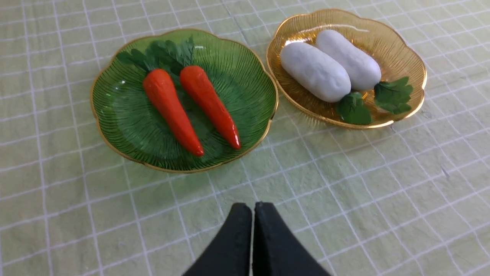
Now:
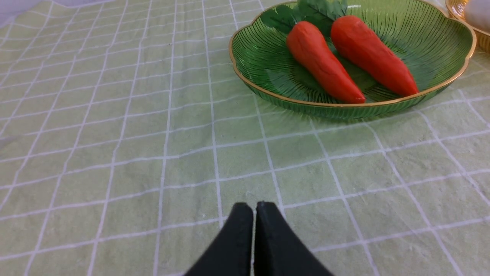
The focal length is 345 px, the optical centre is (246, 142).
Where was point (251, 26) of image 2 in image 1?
[109, 68]
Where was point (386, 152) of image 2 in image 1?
[217, 195]
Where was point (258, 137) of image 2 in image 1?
[125, 189]
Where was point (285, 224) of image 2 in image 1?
on the gripper
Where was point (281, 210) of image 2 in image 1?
[144, 255]
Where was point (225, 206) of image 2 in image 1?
[103, 257]
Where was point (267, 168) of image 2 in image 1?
[133, 218]
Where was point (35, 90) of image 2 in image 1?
out of view
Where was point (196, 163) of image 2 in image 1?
[74, 219]
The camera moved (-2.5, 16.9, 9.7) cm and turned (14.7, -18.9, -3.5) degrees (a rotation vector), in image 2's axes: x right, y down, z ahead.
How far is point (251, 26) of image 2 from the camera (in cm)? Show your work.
Same point in image 1: (109, 68)
Lens distortion: small
Corrected for the turn = (109, 68) rotated by (-14.7, 18.9, 3.5) degrees = (233, 156)
Parallax in y = 156 - 26 = 130 px
Pixels from centre = 156 - 142 = 14 px
Depth = (focal length × move down - pixels from centre × move ahead) / parallax = (345 × 16.9 - 14 × 9.7) / 130 = (5830.5 - 135.8) / 130 = 5694.7 / 130 = 43.8 cm
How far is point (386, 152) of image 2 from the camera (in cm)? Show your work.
Same point in image 1: (217, 195)
Lens distortion: small
Corrected for the turn = (217, 195) rotated by (-14.7, 18.9, 3.5) degrees = (329, 297)
Parallax in y = 297 - 152 = 145 px
Pixels from centre = 297 - 142 = 155 px
Depth = (focal length × move down - pixels from centre × move ahead) / parallax = (345 × 16.9 - 155 × 9.7) / 145 = (5830.5 - 1503.5) / 145 = 4327 / 145 = 29.8 cm
